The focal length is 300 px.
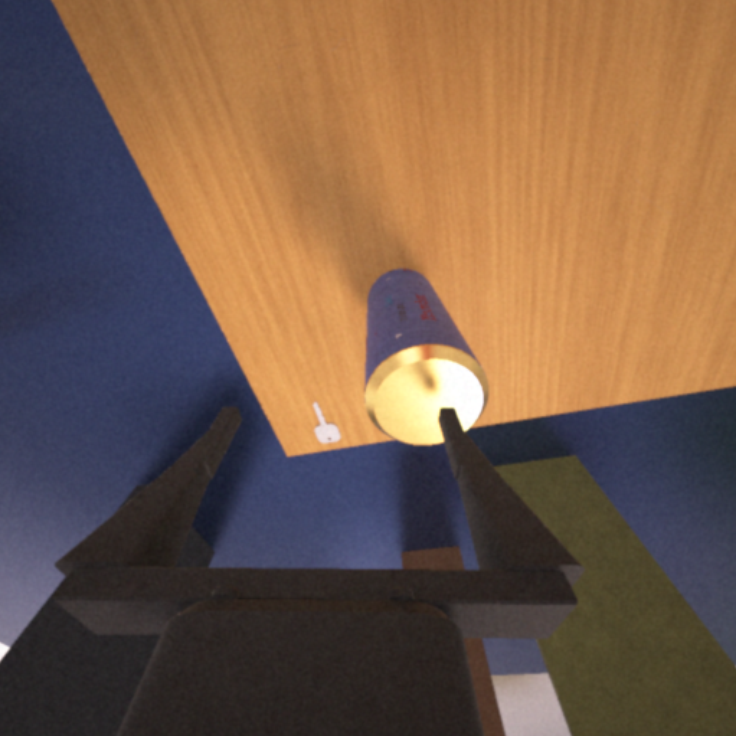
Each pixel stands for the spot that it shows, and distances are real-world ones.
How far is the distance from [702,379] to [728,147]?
19.0 centimetres

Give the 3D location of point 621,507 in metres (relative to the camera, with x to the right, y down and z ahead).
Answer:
(1.428, 0.791, 1.764)

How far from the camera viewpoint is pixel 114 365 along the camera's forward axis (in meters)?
1.283

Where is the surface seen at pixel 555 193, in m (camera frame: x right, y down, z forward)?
(0.125, -0.117, 0.203)

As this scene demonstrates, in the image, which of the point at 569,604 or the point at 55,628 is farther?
the point at 55,628

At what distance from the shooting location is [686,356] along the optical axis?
26.8 cm

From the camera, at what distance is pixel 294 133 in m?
0.185

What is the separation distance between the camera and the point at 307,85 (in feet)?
0.567

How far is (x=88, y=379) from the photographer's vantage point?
1.323m

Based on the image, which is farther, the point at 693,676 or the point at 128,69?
the point at 693,676

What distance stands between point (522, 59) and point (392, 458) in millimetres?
1545

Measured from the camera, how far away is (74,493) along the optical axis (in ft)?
5.728

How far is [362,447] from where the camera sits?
153.1 centimetres

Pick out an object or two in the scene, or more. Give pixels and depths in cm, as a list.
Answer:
- key (326, 428): 31.0 cm
- can (416, 362): 11.7 cm

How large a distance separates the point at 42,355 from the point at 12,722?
4.202ft

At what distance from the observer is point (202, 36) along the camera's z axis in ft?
0.530

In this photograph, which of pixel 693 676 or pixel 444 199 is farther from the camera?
pixel 693 676

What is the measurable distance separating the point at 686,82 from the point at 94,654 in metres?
2.203
